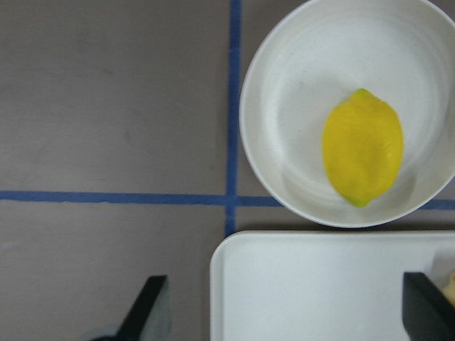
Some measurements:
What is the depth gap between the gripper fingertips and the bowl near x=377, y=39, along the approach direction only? 18.0 cm
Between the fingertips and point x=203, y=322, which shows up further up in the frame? The fingertips
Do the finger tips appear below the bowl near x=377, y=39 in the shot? Yes
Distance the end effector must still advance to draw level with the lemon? 13.5 cm
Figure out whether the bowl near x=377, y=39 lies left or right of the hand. Right
